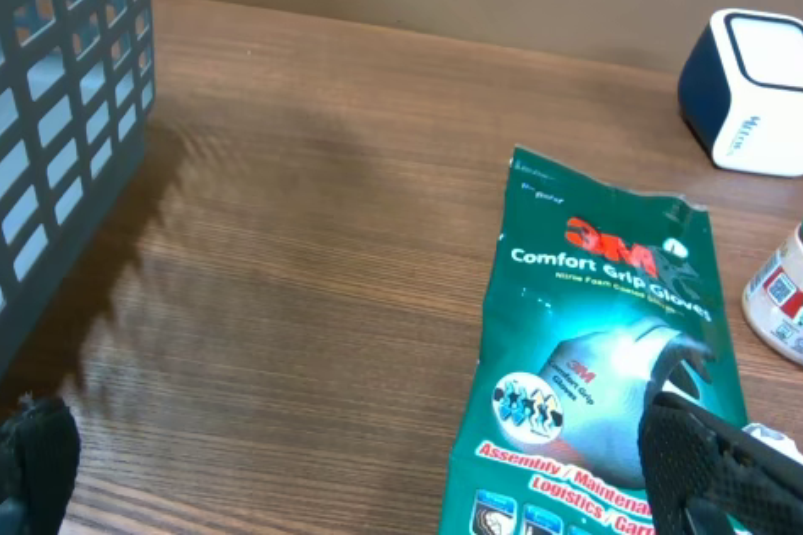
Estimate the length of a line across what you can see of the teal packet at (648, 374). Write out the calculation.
Actual size: about 13.2 cm
Endpoints: (481, 340), (740, 394)
Apparent size = sqrt((740 - 481)^2 + (394 - 340)^2) = 265 px
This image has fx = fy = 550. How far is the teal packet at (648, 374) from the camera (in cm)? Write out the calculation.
Depth = focal length * actual size / apparent size = 550 * 13.2 / 265 = 27.4 cm
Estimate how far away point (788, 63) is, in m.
0.425
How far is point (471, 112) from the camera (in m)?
0.469
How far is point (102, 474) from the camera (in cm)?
22.5
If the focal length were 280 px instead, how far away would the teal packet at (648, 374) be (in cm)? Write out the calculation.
Depth = focal length * actual size / apparent size = 280 * 13.2 / 265 = 13.9 cm
